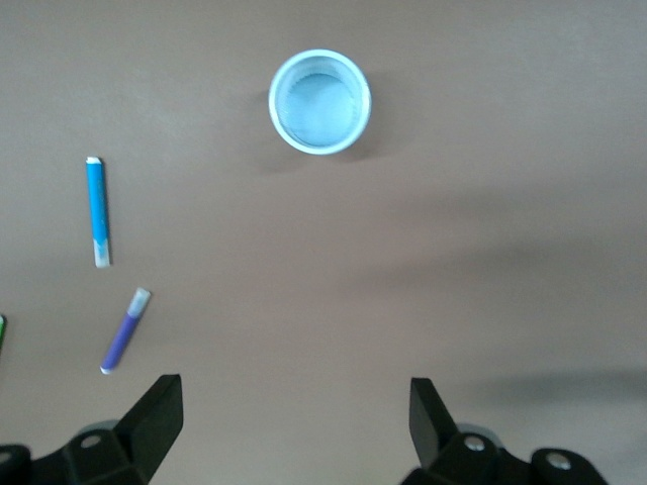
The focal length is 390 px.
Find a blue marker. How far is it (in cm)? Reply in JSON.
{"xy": [93, 164], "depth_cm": 45.4}
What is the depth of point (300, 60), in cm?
34.4
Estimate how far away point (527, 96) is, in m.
0.44
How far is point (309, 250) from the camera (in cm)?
48.7
